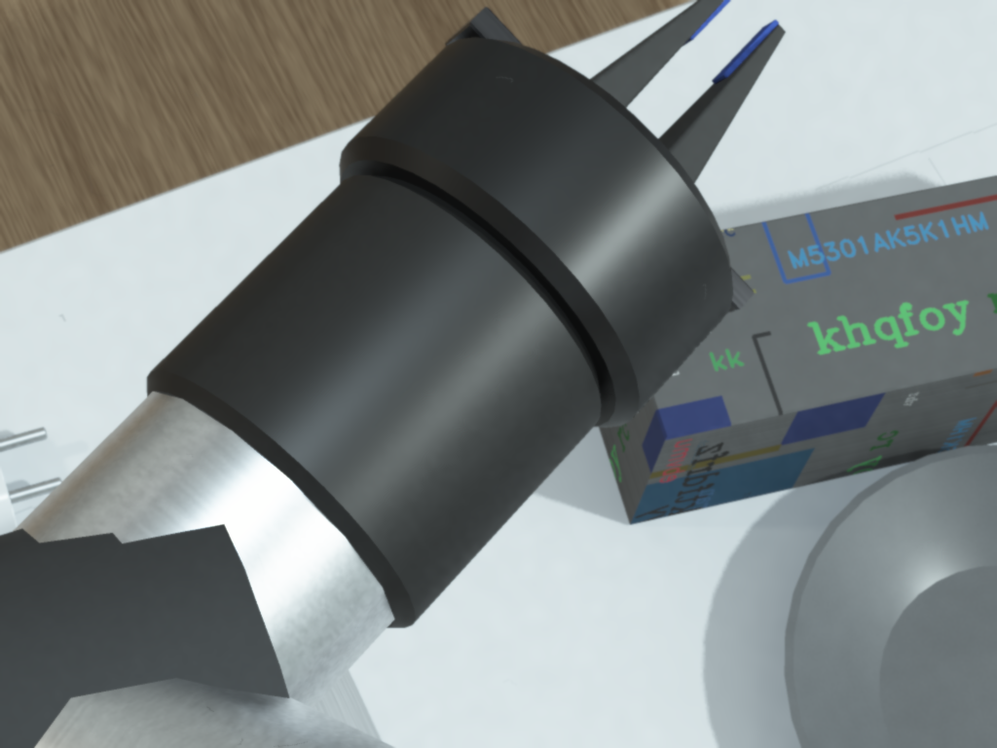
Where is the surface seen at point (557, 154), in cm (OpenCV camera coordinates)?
(1.2, -4.4, 46.4)

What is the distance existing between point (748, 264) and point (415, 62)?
1.101 meters

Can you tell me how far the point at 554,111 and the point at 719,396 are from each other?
284 millimetres

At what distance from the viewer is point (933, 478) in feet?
2.603

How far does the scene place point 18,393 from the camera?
0.795 m

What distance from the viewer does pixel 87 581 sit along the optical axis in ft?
1.417

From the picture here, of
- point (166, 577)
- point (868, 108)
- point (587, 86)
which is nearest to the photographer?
point (166, 577)

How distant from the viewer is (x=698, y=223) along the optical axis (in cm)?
47.5

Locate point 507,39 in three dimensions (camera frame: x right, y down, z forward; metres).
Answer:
(0.002, -0.071, 0.498)

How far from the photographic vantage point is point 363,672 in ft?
2.510

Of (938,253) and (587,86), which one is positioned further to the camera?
(938,253)

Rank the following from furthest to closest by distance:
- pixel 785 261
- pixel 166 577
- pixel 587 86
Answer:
pixel 785 261
pixel 587 86
pixel 166 577

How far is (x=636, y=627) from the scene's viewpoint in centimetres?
78.2

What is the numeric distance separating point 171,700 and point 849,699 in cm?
39.6

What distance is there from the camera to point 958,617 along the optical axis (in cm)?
79.1

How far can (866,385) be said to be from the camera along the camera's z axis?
747mm

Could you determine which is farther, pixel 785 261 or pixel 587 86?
pixel 785 261

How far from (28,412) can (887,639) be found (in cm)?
30.0

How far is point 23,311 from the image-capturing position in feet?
2.652

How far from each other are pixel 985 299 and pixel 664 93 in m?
0.167

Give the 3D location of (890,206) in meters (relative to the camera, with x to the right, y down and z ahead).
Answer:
(0.130, -0.056, 0.777)

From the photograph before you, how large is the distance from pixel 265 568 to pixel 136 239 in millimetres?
401
